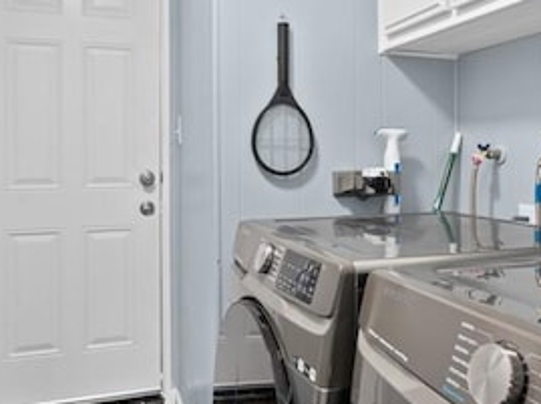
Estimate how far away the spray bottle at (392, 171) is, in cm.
179.2
